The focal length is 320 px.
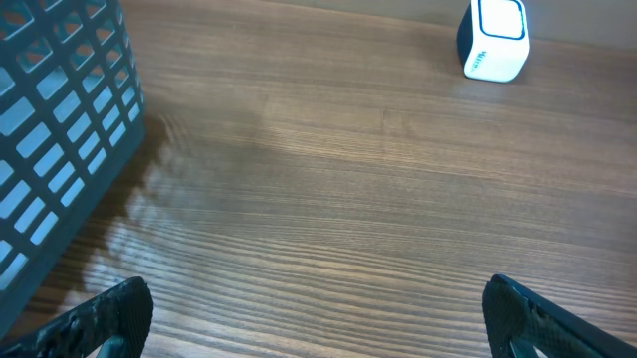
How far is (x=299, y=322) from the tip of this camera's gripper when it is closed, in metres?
0.21

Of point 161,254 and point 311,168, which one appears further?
point 311,168

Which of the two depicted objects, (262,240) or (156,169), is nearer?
(262,240)

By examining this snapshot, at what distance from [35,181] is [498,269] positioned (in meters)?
0.41

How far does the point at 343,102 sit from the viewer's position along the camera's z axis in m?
0.46

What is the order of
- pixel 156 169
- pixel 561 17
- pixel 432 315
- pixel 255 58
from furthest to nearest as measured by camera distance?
pixel 561 17
pixel 255 58
pixel 156 169
pixel 432 315

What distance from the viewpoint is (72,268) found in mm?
287

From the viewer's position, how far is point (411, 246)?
1.097 feet

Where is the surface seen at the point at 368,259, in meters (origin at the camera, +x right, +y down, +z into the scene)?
(0.049, 0.079, 0.320)

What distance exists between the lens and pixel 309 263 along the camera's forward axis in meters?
0.31

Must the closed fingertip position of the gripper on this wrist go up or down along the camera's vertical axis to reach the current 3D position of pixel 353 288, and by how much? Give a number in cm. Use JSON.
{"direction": "down", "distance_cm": 6.8}

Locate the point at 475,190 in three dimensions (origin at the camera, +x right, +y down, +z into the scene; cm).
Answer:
(18.7, 1.3, 38.7)

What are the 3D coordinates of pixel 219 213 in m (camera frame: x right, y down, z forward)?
(-0.104, 0.035, 0.335)

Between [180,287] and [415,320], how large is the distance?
0.21 metres

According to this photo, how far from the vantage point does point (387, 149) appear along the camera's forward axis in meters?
0.41

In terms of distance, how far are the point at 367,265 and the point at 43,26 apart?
31.1cm

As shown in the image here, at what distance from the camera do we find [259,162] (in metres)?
0.38

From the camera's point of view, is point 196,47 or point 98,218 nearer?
point 98,218

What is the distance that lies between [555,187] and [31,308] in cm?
56.2

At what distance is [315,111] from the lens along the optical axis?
44.2 centimetres

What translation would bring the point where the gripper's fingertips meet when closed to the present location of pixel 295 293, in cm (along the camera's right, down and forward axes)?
(-2.1, 7.0, 19.8)

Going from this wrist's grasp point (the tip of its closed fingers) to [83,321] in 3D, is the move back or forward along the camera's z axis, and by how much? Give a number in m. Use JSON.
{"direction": "back", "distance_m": 0.028}

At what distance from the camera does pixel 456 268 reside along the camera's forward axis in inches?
12.72

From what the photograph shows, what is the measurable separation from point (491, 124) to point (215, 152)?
38.1cm

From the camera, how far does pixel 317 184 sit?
1.210 feet

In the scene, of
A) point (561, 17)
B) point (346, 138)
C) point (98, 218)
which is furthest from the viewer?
point (561, 17)

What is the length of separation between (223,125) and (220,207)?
0.12m
